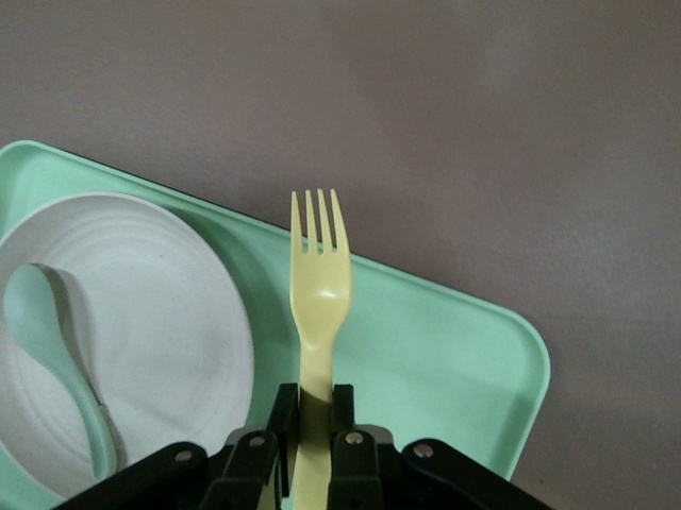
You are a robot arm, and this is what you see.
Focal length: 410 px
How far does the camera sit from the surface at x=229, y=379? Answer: 25.7 centimeters
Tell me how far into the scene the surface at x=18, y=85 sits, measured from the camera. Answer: 28.2 centimeters
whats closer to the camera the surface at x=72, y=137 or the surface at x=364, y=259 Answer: the surface at x=364, y=259
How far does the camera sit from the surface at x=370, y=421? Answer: 24.3 centimeters
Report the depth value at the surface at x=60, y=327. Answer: 26.9 centimeters
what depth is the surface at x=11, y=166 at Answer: 27.5 centimeters
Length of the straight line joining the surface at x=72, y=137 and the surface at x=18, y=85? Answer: 5.6 centimeters
